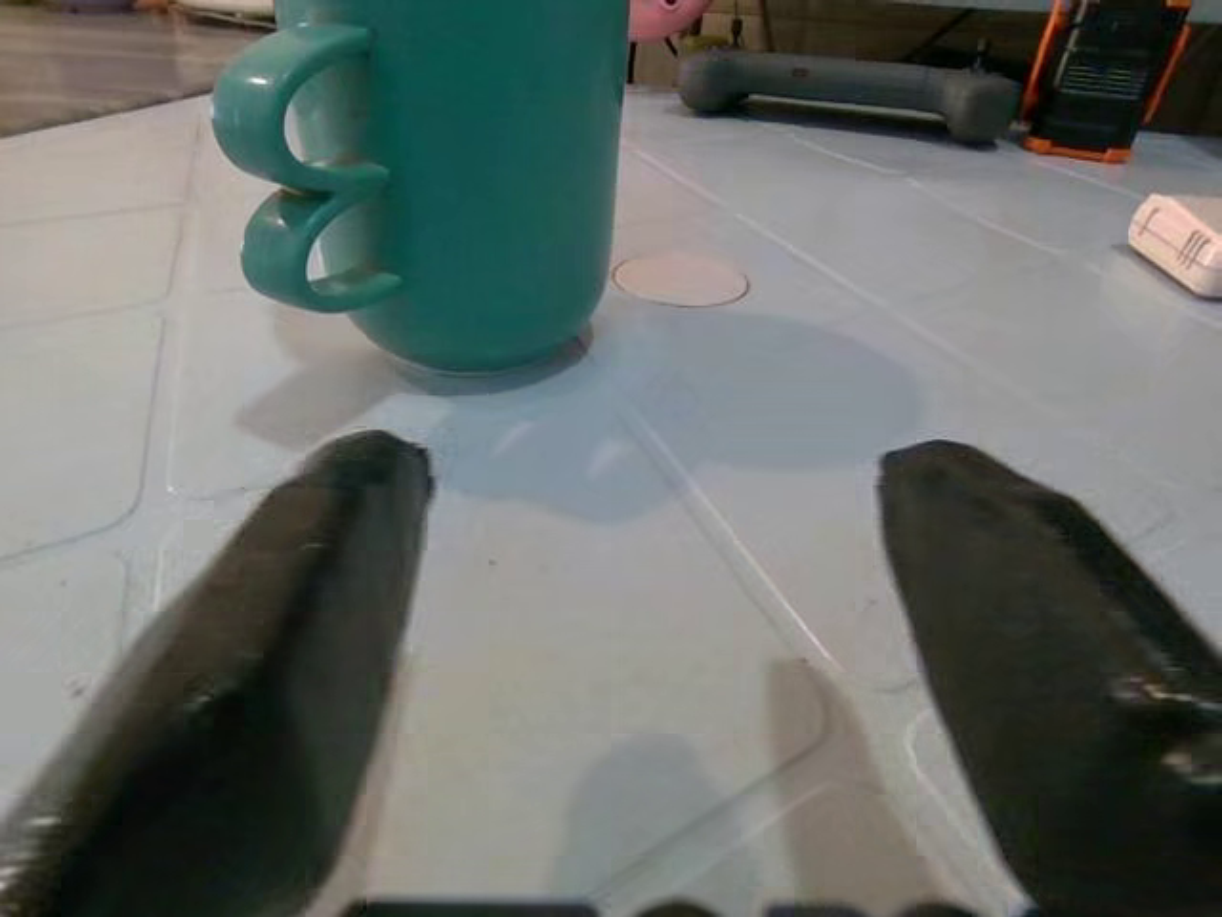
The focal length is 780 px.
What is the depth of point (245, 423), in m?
0.176
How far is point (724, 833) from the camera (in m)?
0.103
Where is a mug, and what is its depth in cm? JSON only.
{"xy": [451, 176], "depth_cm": 15.6}
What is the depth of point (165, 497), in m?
0.153
